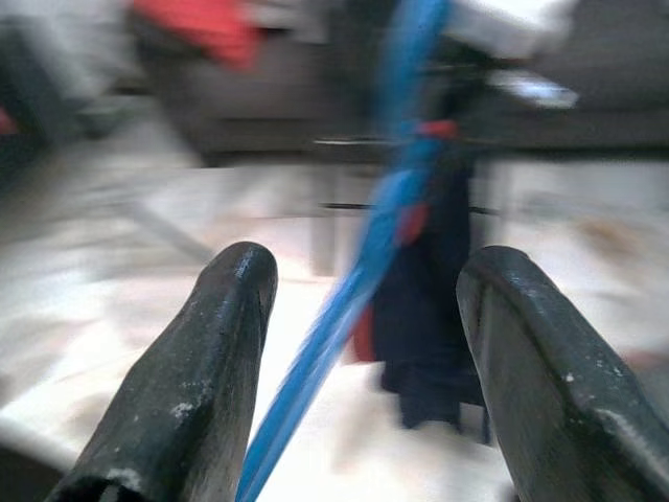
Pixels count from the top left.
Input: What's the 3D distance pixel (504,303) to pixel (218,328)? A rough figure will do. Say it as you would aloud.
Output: Five centimetres.
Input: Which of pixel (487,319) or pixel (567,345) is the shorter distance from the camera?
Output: Pixel (567,345).
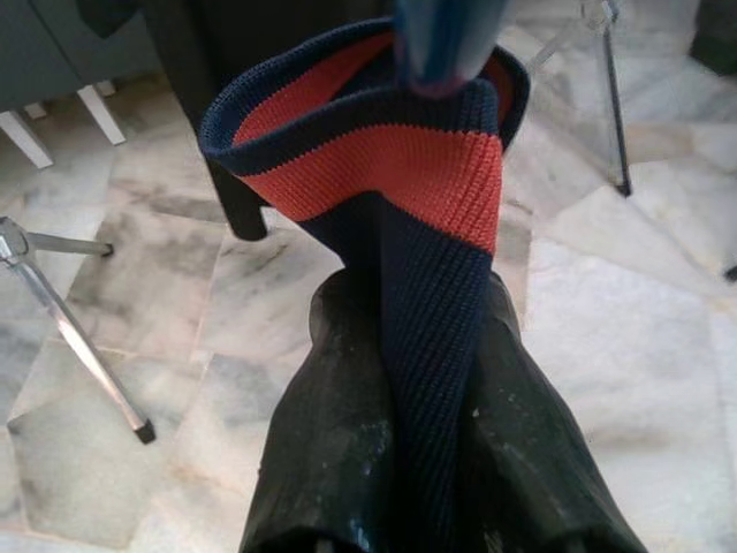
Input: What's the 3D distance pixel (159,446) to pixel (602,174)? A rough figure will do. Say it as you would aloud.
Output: One hundred two centimetres.
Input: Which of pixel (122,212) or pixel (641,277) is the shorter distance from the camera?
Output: Pixel (641,277).
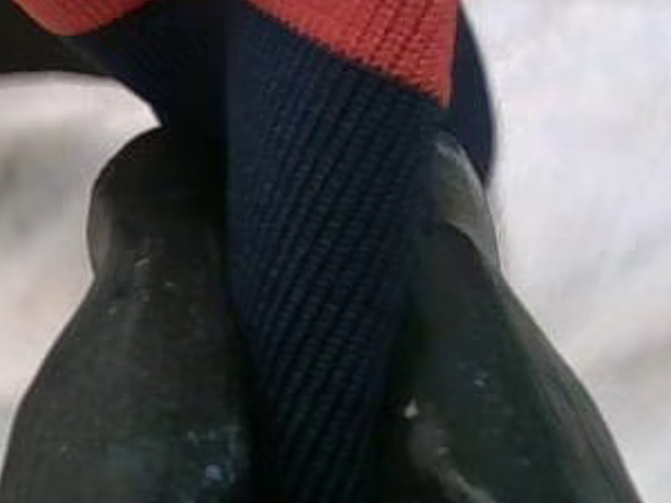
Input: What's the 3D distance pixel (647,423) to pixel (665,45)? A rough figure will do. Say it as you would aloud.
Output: Thirty-five centimetres.
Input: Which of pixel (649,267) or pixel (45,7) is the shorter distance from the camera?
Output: Pixel (45,7).
